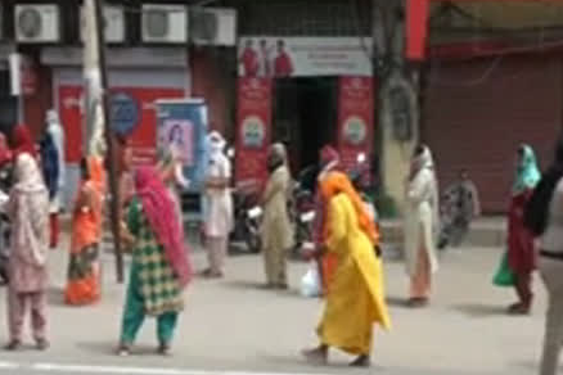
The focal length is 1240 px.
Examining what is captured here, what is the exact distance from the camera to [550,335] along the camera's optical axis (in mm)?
7629

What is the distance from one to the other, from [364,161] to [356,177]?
124cm

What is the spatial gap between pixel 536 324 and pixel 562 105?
7252 millimetres

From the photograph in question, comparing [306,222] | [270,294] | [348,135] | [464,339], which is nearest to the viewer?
[464,339]

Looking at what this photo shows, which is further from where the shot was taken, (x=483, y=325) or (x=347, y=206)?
(x=483, y=325)

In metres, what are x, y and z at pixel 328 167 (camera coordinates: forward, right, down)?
(10.86, 0.41, -0.17)

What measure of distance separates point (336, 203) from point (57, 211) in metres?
8.36

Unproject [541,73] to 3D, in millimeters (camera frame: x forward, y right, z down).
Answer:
(17920, 3795, -1661)

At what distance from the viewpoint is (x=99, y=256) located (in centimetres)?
1253

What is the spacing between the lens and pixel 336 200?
914 cm

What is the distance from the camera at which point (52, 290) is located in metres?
12.8

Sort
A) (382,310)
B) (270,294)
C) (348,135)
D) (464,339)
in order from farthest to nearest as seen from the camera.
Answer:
1. (348,135)
2. (270,294)
3. (464,339)
4. (382,310)

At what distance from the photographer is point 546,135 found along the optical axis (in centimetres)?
1800

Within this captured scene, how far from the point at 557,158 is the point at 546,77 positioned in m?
10.7

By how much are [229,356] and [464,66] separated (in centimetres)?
953

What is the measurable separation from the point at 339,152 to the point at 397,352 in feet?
28.0

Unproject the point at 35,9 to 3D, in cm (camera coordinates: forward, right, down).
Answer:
(1795, -351, -254)

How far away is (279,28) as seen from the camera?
18.4 meters

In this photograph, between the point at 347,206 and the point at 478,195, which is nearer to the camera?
the point at 347,206

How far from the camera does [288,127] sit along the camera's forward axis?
18767 mm

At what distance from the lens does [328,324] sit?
903 cm

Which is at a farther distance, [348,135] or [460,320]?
[348,135]

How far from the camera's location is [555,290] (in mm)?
7600
